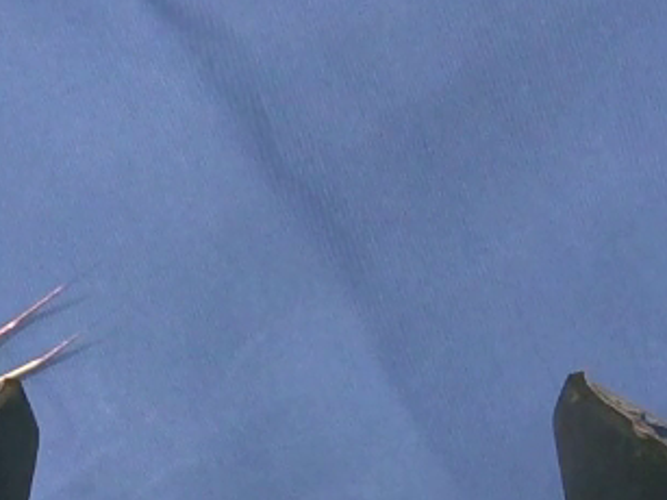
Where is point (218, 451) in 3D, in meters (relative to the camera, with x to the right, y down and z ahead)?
(-0.027, 0.048, 0.219)

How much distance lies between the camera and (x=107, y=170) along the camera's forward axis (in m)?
0.226

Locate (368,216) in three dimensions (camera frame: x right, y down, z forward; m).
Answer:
(0.008, -0.008, 0.228)

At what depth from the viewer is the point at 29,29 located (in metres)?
0.230

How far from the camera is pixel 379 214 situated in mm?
228

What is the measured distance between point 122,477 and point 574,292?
0.117 m

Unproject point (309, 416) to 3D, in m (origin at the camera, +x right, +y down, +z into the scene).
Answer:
(-0.006, 0.040, 0.221)

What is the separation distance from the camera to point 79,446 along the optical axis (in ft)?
0.714

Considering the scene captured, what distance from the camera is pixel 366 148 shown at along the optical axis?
230mm

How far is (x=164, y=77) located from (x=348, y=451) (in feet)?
0.330

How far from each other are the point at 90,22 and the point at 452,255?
10.5cm

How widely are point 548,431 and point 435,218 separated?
58 millimetres

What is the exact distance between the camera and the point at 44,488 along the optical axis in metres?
0.216

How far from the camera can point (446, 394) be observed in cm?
22.4

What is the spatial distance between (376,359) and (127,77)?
0.300ft

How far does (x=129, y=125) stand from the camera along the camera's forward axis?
0.228 m

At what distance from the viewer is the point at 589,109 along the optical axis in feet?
0.769

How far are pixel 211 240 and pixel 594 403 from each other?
11.6 centimetres
